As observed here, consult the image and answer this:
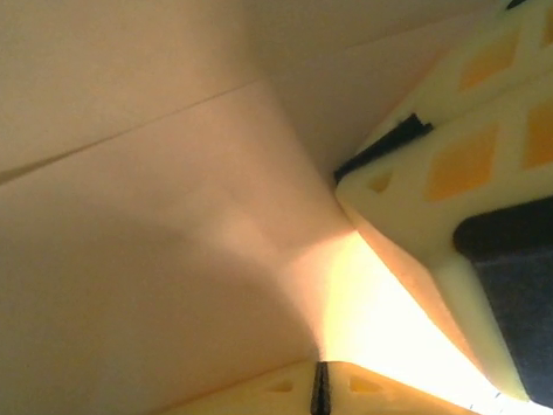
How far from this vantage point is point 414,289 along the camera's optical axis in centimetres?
6.1

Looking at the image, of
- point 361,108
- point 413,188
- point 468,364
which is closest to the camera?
point 413,188

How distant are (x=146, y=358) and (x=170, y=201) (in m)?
0.025

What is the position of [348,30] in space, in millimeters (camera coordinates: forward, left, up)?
(71, -11, 28)

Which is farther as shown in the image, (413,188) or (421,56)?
(421,56)

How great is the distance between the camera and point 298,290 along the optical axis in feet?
0.268

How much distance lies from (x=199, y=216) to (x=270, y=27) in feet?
0.096

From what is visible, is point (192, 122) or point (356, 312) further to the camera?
point (356, 312)

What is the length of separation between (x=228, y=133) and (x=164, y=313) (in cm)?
2.9

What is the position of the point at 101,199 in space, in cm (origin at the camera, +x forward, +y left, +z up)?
(6.2, 2.3, 0.1)

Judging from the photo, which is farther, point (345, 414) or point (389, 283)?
point (389, 283)

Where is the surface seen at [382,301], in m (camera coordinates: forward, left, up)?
(0.092, -0.022, -0.019)

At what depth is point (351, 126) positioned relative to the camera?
7.6cm

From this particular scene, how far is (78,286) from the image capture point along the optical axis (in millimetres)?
64

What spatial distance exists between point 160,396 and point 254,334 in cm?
1.8

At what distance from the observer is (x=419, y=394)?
2.78 inches

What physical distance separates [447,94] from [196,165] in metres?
0.038

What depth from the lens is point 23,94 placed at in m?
0.055

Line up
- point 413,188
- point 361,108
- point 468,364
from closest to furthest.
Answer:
point 413,188 → point 361,108 → point 468,364

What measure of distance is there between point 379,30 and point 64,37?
0.151 ft

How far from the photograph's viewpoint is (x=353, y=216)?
74 mm

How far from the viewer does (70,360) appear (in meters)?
0.067

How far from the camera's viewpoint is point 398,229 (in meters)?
0.053
